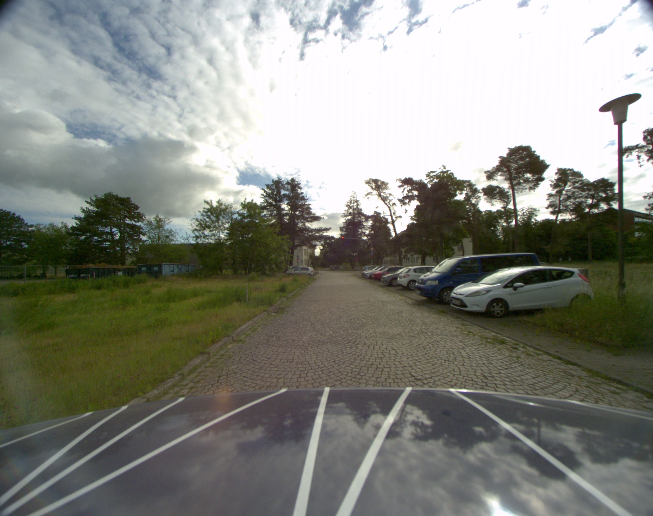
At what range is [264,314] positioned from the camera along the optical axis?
327 inches

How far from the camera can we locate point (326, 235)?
51544 millimetres

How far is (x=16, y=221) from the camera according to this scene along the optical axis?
5821 centimetres

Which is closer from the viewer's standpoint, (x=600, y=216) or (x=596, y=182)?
(x=600, y=216)

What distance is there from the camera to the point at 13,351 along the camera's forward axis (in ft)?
15.6

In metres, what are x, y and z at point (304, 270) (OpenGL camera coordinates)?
(-2.94, -1.76, -32.72)

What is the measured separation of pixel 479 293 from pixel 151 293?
574 inches

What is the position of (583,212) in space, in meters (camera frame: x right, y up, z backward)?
(54.99, 9.60, -51.95)

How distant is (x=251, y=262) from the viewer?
32320 mm

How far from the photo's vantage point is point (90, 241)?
159 feet

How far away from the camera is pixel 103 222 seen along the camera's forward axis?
51.6 meters

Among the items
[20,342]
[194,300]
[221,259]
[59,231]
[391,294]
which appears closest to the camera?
[20,342]

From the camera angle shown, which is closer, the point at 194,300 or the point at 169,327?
the point at 169,327

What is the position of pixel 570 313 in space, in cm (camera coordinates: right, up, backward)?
(585, -135, -573)

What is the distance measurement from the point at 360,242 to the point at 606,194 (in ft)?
171

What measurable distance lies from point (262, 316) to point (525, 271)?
881cm

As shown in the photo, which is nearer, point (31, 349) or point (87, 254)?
point (31, 349)

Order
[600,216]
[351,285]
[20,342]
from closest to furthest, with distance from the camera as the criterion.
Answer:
[20,342]
[351,285]
[600,216]

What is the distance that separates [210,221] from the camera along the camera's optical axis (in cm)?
3338

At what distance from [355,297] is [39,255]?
78241 millimetres

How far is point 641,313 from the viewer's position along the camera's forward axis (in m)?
5.06

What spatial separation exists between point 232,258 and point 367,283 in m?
18.5

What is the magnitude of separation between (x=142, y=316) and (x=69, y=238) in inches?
2852
